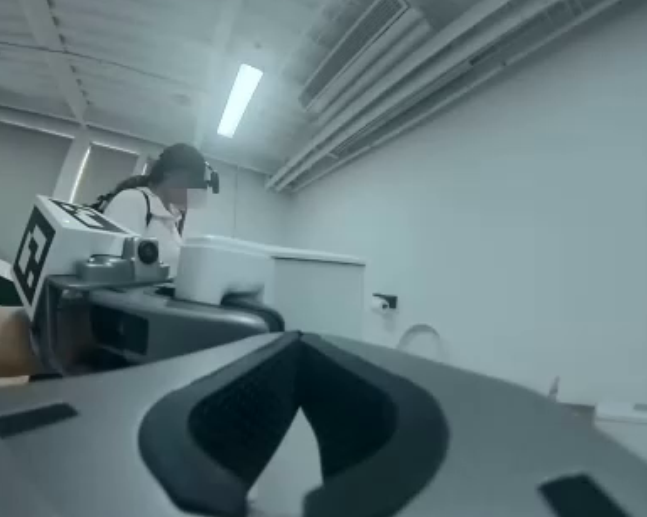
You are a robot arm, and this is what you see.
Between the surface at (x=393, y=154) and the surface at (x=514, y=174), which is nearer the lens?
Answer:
Pretty sure it's the surface at (x=514, y=174).
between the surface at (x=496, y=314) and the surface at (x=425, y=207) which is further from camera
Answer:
It would be the surface at (x=425, y=207).
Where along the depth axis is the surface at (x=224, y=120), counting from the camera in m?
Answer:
Close to 2.05 m.
